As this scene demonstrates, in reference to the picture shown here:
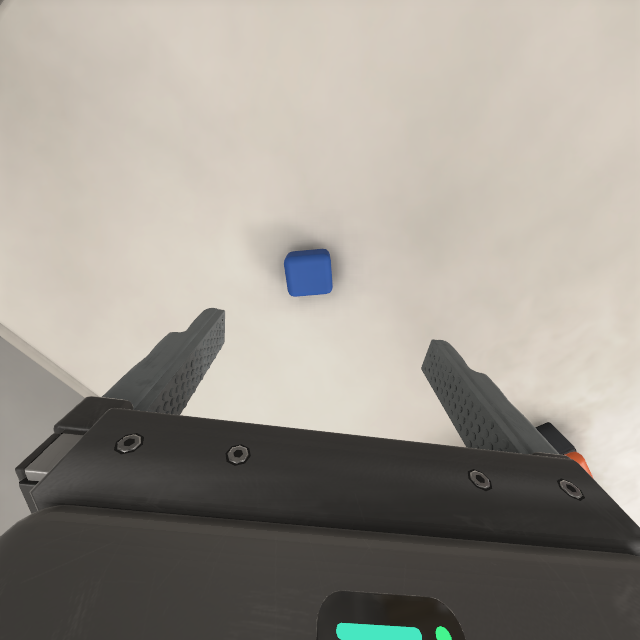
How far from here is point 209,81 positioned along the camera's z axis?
0.205 metres

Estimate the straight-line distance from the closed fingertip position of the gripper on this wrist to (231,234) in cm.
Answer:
15.7

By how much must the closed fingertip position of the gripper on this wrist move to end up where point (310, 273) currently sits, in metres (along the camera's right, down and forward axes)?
(-0.012, -0.050, 0.082)

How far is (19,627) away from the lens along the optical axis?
0.101ft

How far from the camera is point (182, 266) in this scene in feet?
0.864

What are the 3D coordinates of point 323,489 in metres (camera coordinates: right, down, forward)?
(0.001, 0.031, 0.051)

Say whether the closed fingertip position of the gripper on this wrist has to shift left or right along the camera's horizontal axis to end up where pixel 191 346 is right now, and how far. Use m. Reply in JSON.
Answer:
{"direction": "left", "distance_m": 0.055}

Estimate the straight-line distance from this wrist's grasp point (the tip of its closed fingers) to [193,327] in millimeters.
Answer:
67

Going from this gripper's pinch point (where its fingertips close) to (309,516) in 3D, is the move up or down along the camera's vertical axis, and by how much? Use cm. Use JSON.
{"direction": "down", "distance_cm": 2.2}

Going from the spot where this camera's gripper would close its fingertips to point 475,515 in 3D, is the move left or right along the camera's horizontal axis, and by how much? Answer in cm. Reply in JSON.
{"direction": "right", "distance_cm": 2.4}

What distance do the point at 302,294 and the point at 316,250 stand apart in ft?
0.135

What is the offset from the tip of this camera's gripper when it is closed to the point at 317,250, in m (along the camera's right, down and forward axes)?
(-0.007, -0.072, 0.093)

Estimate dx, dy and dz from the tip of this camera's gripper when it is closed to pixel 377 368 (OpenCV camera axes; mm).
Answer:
(60, 43, 161)

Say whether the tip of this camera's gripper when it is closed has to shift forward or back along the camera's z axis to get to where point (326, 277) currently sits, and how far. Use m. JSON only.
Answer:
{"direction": "forward", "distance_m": 0.083}

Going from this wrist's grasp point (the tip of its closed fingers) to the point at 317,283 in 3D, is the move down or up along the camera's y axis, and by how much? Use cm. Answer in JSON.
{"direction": "up", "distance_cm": 4.2}

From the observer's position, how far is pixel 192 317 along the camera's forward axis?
28.5 cm

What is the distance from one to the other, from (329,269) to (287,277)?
0.036m

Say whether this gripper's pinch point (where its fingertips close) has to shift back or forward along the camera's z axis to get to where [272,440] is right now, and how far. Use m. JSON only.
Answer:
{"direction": "back", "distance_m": 0.093}

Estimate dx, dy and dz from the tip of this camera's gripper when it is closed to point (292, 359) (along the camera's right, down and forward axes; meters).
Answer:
(-0.035, 0.032, 0.155)

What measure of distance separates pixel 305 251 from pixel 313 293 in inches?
1.51
